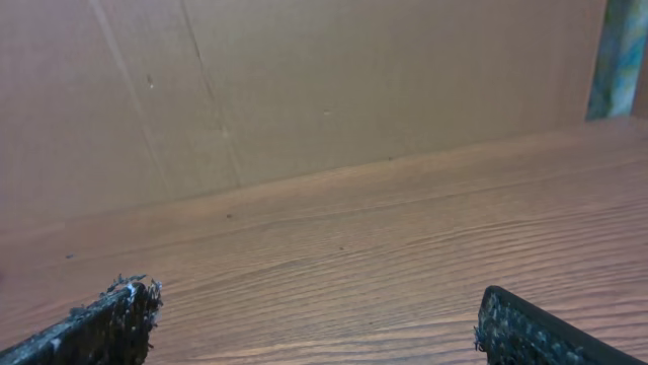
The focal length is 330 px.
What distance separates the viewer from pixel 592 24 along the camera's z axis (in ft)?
1.761

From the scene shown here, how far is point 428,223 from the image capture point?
1.379ft

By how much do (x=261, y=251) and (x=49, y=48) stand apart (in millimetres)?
504

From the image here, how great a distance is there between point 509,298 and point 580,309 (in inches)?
10.50

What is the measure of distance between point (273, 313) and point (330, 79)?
0.395 m

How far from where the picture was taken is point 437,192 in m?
0.484

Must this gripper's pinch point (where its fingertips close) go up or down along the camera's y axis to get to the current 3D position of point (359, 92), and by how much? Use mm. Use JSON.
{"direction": "up", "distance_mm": 190}

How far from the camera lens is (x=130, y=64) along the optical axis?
1.833 feet

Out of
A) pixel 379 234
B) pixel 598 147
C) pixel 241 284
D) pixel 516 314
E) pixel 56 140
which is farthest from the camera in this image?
pixel 56 140

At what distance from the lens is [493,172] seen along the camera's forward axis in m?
0.499

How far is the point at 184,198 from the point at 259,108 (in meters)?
0.242

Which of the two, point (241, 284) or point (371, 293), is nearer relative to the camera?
point (371, 293)

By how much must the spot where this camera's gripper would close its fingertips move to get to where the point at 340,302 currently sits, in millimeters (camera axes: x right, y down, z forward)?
(20, 89, 239)

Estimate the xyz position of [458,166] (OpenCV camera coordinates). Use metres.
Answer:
(0.226, -0.023, 0.540)

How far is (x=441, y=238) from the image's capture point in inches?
15.29

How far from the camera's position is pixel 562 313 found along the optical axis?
0.272 m

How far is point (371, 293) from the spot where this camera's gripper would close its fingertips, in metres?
0.260

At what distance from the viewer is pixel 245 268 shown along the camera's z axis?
0.415 metres

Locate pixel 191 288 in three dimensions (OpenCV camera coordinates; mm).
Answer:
(-159, 132, 402)

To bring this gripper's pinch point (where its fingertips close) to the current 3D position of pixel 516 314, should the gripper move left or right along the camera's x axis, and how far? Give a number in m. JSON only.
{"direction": "right", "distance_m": 0.046}

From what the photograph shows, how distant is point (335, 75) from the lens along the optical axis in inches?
22.34

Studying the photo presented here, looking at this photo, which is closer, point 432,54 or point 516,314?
point 516,314

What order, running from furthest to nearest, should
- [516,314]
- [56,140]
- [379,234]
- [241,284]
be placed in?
[56,140] > [379,234] > [241,284] > [516,314]

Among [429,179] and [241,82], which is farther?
[241,82]

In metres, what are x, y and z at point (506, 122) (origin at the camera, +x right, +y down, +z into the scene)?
(0.342, -0.108, 0.602)

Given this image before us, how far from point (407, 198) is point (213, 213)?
329mm

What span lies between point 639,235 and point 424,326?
245 mm
